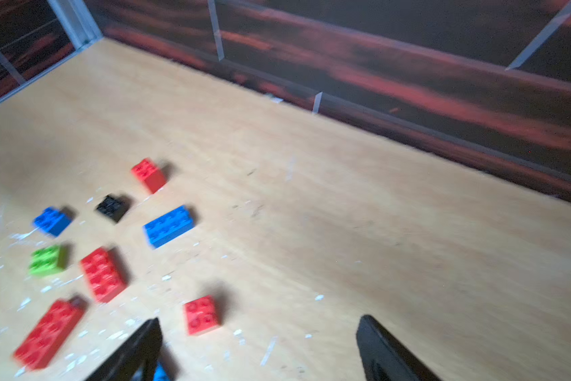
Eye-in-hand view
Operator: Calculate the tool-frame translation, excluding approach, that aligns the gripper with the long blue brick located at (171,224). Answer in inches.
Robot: The gripper should go 4.7 inches to the left and 3.3 inches down.
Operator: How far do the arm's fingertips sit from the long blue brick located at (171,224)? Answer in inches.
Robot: 10.2 inches, roughly.
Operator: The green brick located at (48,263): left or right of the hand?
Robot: Pretty sure it's left.
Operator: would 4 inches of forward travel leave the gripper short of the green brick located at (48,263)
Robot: Yes.
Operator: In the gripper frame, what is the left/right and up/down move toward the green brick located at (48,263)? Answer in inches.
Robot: The sideways and vertical offset from the gripper's axis to the green brick located at (48,263) is 11.0 inches to the left and 4.7 inches down.
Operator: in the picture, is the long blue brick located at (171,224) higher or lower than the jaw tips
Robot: In the picture, the long blue brick located at (171,224) appears higher than the jaw tips.
